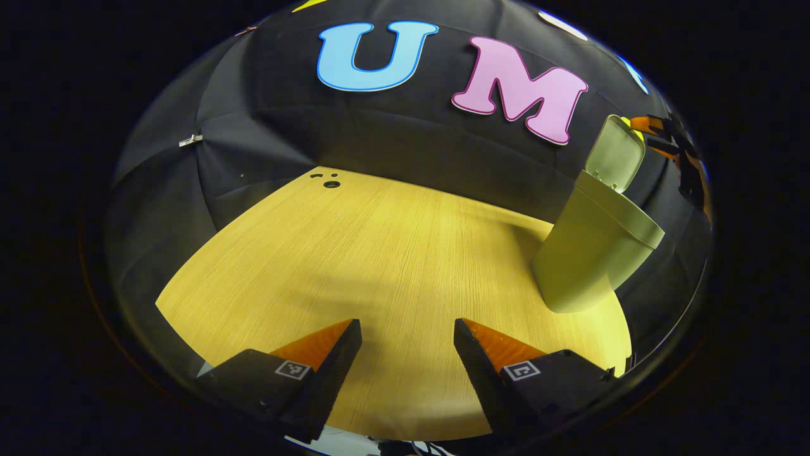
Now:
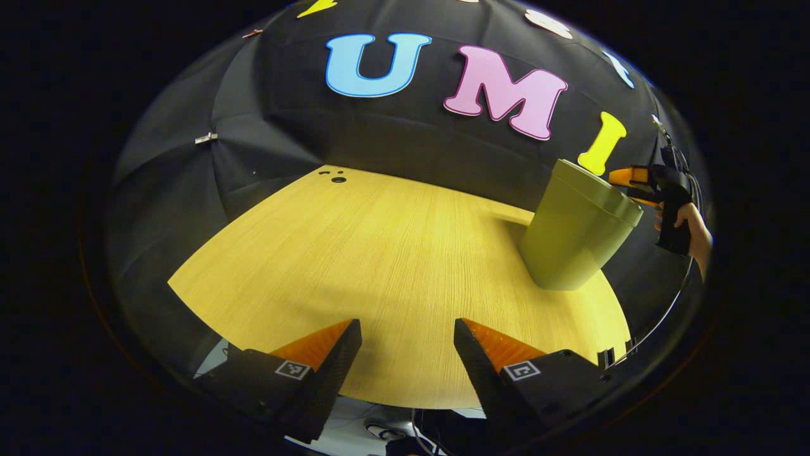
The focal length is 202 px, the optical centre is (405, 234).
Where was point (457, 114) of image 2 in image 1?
[467, 112]
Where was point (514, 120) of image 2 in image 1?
[530, 121]
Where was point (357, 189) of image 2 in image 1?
[354, 194]
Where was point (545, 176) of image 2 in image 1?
[564, 186]
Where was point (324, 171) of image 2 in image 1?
[316, 174]
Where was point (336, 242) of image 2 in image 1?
[327, 264]
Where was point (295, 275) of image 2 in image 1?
[282, 305]
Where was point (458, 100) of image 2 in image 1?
[468, 96]
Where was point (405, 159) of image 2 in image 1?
[407, 161]
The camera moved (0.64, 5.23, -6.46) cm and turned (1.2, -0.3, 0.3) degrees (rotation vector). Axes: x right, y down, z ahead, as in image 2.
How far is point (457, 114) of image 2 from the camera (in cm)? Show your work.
Same point in image 1: (467, 112)
Lens distortion: too large to triangulate
Depth ~ 50.2 cm
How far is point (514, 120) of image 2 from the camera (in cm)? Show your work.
Same point in image 1: (530, 121)
Lens distortion: too large to triangulate
Depth ~ 46.4 cm
